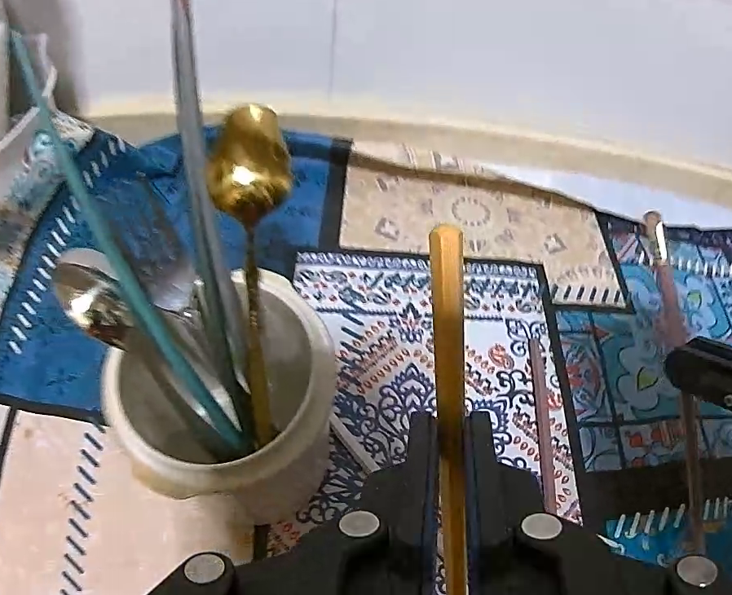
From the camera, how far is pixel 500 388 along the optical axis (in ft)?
0.94

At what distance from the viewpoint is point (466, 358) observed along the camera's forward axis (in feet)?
0.97

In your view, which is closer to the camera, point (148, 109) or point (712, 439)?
point (712, 439)

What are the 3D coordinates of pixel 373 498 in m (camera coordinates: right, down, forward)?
(0.001, 0.038, 0.090)

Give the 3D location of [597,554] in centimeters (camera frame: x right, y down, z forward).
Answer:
(3.5, 4.1, 6.6)

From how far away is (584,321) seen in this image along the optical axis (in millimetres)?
316

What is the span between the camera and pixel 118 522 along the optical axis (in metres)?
0.22

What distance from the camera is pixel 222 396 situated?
21.4cm

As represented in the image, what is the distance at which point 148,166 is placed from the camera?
1.220 feet

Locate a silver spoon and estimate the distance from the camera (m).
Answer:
(94, 299), 0.180 m

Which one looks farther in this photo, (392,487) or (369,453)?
(369,453)

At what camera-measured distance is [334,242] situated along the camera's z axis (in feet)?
1.14

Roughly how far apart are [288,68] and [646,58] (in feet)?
0.91

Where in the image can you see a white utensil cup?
(290, 470)

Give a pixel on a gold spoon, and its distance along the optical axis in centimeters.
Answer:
[249,169], 18.7 centimeters

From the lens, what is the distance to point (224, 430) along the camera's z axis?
0.691 feet

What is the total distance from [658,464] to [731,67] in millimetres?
324

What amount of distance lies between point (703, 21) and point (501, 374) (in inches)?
12.27

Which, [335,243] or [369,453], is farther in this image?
[335,243]

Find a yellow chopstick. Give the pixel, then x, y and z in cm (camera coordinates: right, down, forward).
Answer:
[449, 348], at (2.2, 1.3, 12.9)

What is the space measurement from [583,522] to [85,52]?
19.28 inches
